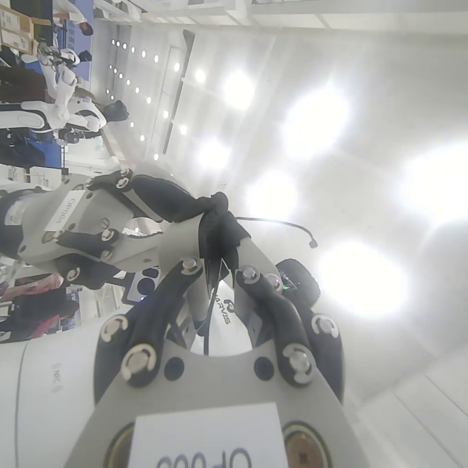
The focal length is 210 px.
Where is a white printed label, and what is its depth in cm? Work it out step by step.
Location: (230, 436)
Edge pixels: (133, 435), (282, 435)
Size in the image = 282 − 133 = 149 px
Real size ≈ 3.6 cm
Depth = focal length × real size ÷ size in the image = 210 × 3.6 ÷ 149 = 5.1 cm
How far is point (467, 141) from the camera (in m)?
2.64
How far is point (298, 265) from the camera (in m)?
0.64
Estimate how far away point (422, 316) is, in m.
3.02
